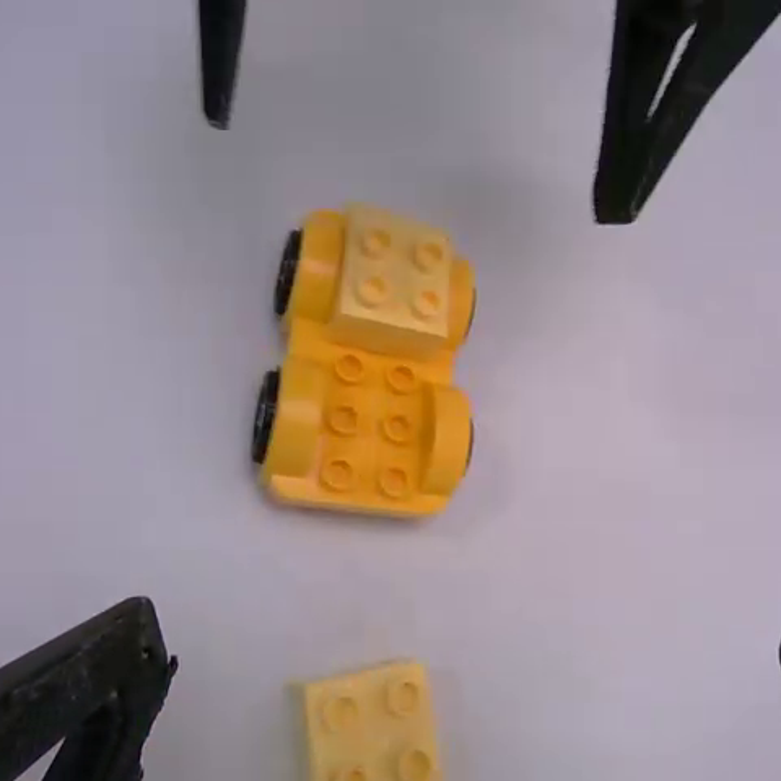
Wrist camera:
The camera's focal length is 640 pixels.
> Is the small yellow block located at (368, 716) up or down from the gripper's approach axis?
down
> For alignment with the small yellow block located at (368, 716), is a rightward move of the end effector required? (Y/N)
N.
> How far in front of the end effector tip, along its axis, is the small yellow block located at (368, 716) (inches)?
1.5
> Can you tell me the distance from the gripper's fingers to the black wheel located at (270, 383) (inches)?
4.1
